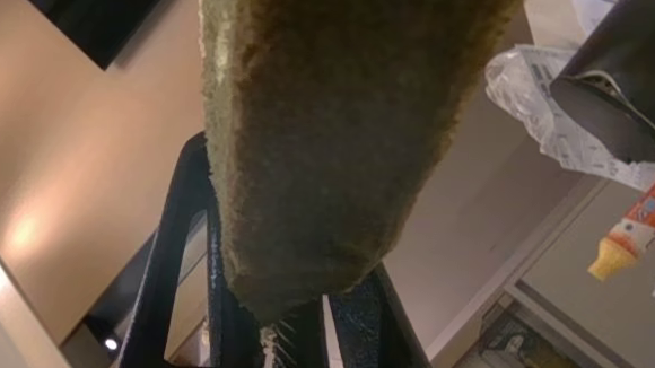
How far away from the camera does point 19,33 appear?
3822 millimetres

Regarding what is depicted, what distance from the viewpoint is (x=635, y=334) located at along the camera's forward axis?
221.7cm

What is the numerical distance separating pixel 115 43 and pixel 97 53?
0.377 ft

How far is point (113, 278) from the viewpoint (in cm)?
326.2

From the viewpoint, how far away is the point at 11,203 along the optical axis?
3565mm

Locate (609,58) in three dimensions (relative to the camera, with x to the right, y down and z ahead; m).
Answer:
(0.230, -0.106, 0.666)

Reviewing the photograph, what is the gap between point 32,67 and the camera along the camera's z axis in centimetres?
373.2

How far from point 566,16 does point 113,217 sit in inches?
105.34

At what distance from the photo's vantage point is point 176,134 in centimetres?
329.6

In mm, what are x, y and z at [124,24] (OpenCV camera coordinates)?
(-1031, -816, 3588)

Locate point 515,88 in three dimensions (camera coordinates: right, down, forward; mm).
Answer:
(298, -157, 1277)

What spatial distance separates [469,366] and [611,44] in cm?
198.8

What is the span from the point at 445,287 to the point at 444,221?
0.320 m

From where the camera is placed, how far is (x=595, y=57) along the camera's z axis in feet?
2.211

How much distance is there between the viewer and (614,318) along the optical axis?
223.9 centimetres

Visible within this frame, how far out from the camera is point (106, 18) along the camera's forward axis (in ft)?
11.928
